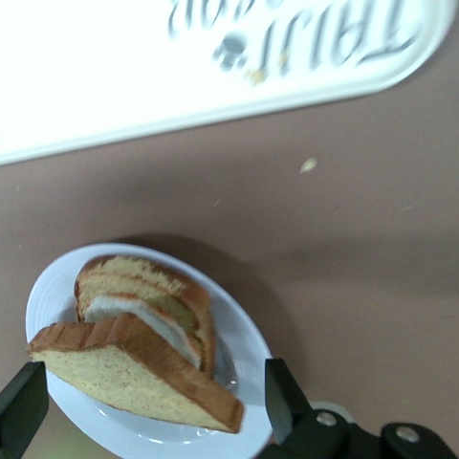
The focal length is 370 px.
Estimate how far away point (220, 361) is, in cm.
27.1
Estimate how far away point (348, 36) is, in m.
0.195
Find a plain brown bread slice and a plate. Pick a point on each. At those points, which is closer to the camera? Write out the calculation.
Plain brown bread slice: at (113, 359), depth ≈ 20.0 cm
Plate: at (125, 434), depth ≈ 32.4 cm
Comparison: 20.0 < 32.4
Answer: plain brown bread slice
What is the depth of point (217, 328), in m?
0.254
